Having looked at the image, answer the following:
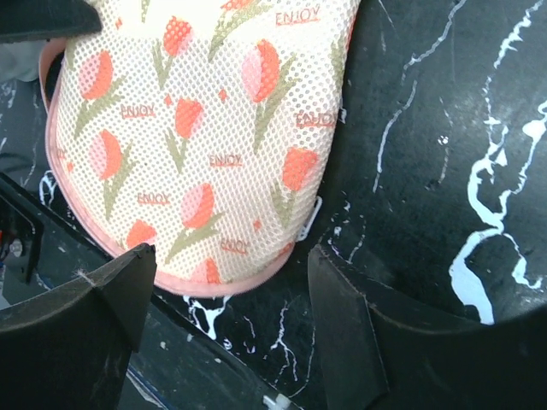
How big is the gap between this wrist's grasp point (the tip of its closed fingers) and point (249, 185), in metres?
0.054

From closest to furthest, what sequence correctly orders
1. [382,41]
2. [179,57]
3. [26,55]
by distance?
1. [382,41]
2. [179,57]
3. [26,55]

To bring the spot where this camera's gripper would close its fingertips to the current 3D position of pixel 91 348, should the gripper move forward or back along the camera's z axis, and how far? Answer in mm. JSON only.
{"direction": "back", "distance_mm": 63}

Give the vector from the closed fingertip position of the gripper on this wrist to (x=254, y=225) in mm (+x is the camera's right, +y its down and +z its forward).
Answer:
(8, -8, 45)

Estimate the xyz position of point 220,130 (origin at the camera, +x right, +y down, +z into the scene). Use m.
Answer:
(-0.029, -0.040, 0.200)

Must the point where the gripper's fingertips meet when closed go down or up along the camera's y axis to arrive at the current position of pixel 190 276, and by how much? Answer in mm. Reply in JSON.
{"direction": "down", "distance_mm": 22}

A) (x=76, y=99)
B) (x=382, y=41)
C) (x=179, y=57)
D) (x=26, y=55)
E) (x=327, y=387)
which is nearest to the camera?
(x=327, y=387)

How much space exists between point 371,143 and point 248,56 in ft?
0.247

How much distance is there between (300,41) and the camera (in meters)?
0.176

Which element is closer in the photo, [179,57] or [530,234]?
[530,234]

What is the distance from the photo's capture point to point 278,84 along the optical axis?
181 mm

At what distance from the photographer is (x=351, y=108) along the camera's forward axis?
0.627ft

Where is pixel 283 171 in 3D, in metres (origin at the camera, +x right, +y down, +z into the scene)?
(0.004, -0.017, 0.184)

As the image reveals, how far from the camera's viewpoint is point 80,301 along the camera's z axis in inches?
3.24

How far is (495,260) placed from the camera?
0.531ft

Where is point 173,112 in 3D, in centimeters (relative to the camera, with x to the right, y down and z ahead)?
(-5.8, -5.3, 21.0)

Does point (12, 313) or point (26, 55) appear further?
point (26, 55)

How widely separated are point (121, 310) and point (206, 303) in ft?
0.468

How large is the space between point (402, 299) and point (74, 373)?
0.250ft

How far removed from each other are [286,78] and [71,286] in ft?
0.434

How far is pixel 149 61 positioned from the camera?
0.212 meters

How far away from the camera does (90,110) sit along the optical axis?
0.747 feet

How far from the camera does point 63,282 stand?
0.338 meters

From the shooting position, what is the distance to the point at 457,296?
0.169 meters

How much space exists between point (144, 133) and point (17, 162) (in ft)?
0.812

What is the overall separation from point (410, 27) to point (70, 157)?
21.4cm
